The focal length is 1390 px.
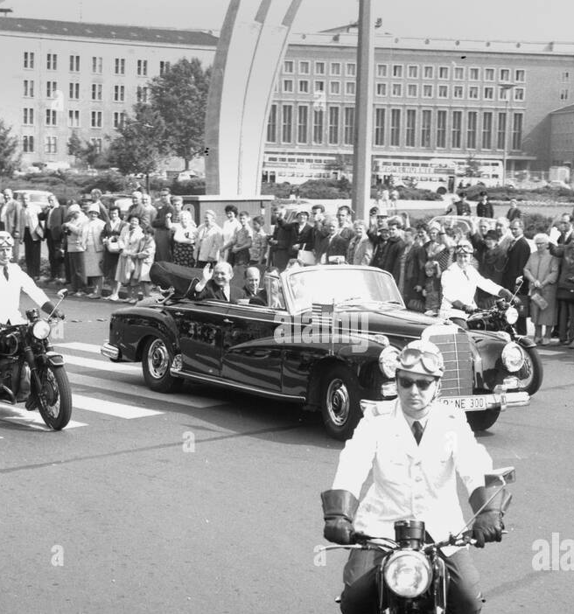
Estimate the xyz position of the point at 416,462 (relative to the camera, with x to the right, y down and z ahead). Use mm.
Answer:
(548, 654, 5820)

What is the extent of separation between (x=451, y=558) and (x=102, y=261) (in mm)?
21296

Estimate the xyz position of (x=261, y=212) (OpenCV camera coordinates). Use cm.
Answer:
(-58, -212, 3147)

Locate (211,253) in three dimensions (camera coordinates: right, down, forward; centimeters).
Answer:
(-134, -95, 2477)

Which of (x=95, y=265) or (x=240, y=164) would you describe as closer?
(x=95, y=265)

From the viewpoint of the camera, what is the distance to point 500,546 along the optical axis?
29.2 ft

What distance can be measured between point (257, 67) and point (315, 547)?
28.9 metres

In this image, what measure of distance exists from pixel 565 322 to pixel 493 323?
489cm

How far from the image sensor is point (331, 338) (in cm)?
1294

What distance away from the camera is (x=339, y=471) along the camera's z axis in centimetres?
574

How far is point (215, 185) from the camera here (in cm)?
3639

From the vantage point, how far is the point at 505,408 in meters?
13.8

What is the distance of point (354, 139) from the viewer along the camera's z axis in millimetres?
23097

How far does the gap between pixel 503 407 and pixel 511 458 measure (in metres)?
1.11

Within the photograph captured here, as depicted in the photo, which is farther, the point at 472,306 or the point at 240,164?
the point at 240,164

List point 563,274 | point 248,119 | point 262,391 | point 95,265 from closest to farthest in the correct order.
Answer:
point 262,391 < point 563,274 < point 95,265 < point 248,119

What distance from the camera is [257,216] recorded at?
30254 mm

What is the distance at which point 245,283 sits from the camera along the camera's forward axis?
17.1 m

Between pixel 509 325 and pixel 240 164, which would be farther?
pixel 240 164

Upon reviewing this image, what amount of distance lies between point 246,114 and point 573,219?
45.9ft

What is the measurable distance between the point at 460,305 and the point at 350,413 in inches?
147

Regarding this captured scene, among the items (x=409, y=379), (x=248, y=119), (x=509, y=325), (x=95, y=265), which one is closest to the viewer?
(x=409, y=379)

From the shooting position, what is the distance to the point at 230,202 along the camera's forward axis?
33.3 meters
